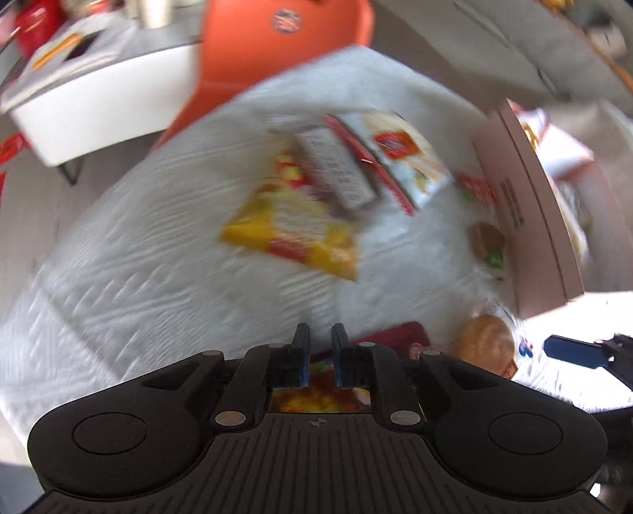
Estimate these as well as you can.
Work out how far the point at 158,40 is from the camera's viewpoint. Use centimeters. Answer in a sentence. -> It's roughly 45.5 centimeters from the lens.
Which of the point at 450,28 and the point at 127,391 is at the greater distance from the camera? Answer in a sentence. -> The point at 450,28 is the farther one.
Range to the point at 298,233, in centimeters? Tell me briefly. -> About 17.7 centimeters.
What's the distance to the point at 344,322 from the camera position, in centimeters? Tell me briefly. -> About 18.1 centimeters.
Depth check: which is nearer the camera, the point at 93,103 or the point at 289,192? Answer in a sentence. -> The point at 289,192 is the nearer one.
Estimate the true distance between the point at 344,322 and the point at 298,233. Use centimeters. Tell me briefly. -> ~6.2 centimeters
What's the 3D distance the point at 289,192 to the point at 158,40, in centimeters? Tell me briefly. -> roughly 63.5 centimeters
Determine the distance from the point at 127,391 to the point at 450,28. Use centimeters. Answer in a sentence. -> They're about 111.7 centimeters apart.
